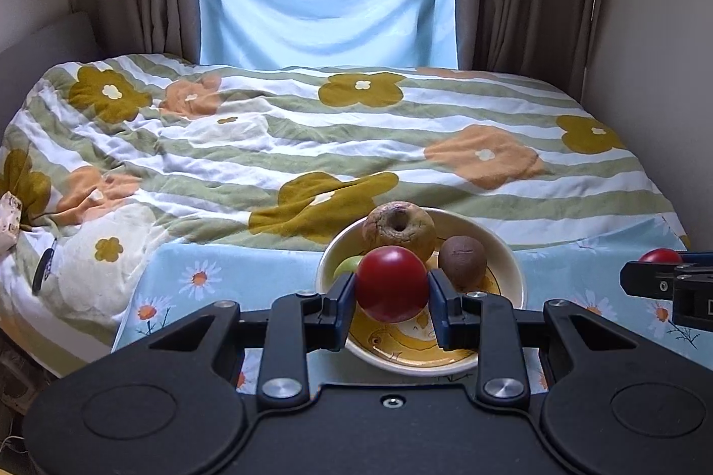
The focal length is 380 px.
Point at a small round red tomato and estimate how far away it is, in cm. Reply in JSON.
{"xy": [392, 289], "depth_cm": 13.6}
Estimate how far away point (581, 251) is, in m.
0.423
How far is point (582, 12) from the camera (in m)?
1.220
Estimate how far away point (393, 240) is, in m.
0.346
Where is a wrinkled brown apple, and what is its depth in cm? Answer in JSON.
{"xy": [394, 223], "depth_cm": 36.3}
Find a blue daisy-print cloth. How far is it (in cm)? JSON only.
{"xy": [184, 276], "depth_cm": 36.9}
